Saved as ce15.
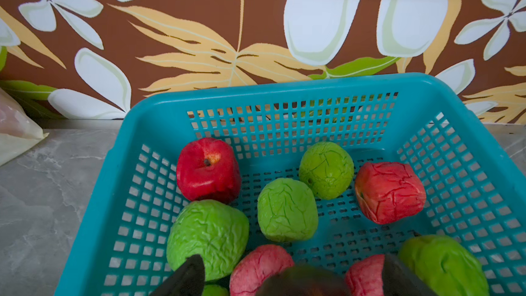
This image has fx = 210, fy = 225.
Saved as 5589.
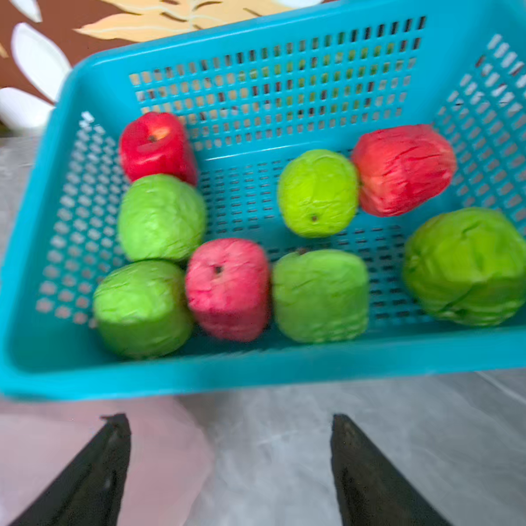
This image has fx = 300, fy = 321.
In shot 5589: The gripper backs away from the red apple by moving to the right.
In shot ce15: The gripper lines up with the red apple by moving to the right.
